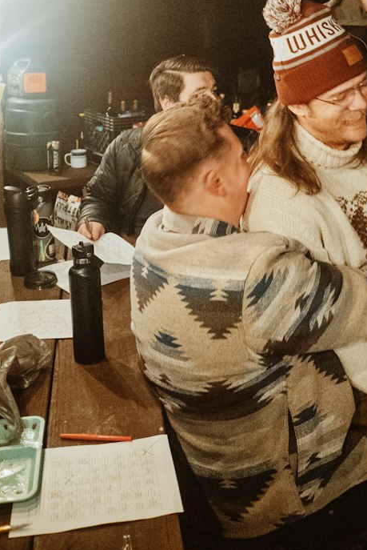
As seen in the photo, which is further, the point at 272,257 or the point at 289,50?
the point at 289,50

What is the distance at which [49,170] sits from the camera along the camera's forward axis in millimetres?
5618

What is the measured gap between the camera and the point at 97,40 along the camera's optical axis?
671 centimetres

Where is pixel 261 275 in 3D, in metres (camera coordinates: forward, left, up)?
(1.59, -0.20, 0.00)

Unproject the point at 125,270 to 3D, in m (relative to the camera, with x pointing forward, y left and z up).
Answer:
(2.99, 0.27, 0.03)

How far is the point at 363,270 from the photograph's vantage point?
197cm

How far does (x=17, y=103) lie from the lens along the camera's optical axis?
17.8 ft

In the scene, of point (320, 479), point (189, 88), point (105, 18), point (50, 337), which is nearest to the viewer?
point (320, 479)

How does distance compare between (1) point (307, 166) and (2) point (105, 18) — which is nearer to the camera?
(1) point (307, 166)

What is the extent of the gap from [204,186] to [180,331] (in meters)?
0.39

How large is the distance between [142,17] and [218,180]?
5812 millimetres

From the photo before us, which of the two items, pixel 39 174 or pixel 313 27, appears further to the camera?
pixel 39 174

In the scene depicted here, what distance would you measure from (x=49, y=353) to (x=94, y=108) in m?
5.15

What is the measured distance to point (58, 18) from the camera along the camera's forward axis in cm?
648

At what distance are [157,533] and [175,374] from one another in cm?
38

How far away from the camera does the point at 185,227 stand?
173 centimetres

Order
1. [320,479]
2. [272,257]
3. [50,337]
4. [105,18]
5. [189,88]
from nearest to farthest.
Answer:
[272,257] < [320,479] < [50,337] < [189,88] < [105,18]

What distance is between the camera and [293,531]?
6.84ft

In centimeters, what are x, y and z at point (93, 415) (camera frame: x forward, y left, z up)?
(202, 26, -41)

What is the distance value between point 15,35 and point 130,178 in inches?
146

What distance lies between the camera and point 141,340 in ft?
6.11

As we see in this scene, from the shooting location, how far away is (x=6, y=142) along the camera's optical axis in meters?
5.59

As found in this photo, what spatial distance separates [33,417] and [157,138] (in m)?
0.91
